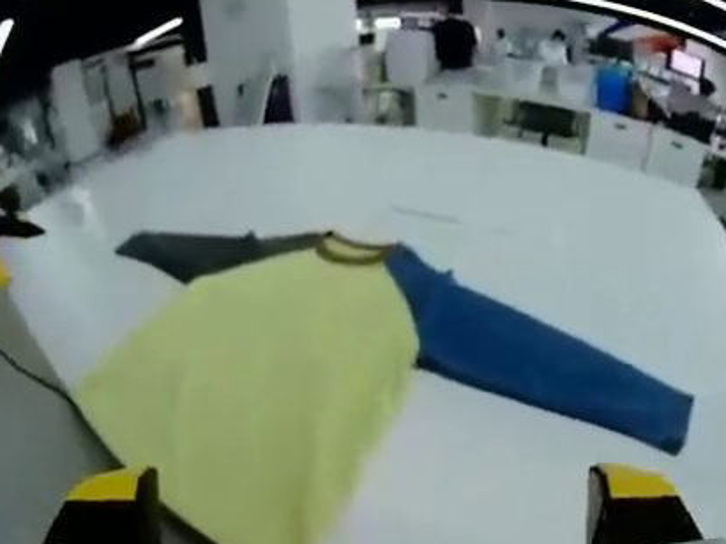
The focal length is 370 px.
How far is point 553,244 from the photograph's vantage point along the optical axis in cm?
54.1

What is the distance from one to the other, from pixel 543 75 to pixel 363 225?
213.8 centimetres

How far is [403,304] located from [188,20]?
3869 millimetres

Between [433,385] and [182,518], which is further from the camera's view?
[433,385]

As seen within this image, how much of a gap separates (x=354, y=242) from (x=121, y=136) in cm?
718.9

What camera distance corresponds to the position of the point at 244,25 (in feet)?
8.528

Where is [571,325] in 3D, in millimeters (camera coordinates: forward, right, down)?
(391, 246, 59)

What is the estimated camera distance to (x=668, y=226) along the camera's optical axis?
1.927 ft

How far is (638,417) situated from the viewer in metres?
0.271

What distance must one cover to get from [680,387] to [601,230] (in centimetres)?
36.1

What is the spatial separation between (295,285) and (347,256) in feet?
0.291

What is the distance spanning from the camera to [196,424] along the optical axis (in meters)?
0.318

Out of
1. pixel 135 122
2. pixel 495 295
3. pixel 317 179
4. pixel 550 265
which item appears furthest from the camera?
pixel 135 122

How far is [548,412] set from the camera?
0.985 ft

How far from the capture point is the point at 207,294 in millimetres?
497

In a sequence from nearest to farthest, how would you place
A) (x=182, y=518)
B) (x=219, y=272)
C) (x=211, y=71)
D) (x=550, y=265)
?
(x=182, y=518), (x=550, y=265), (x=219, y=272), (x=211, y=71)

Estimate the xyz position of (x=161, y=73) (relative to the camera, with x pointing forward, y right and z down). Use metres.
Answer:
(5.705, -3.822, -3.894)

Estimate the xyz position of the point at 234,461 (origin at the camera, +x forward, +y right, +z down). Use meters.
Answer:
(0.284, -0.115, 0.164)

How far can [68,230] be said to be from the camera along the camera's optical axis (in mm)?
842

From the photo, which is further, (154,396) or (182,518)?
(154,396)

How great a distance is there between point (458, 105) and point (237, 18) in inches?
80.53

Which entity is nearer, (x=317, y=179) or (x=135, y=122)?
(x=317, y=179)

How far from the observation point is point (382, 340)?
394mm
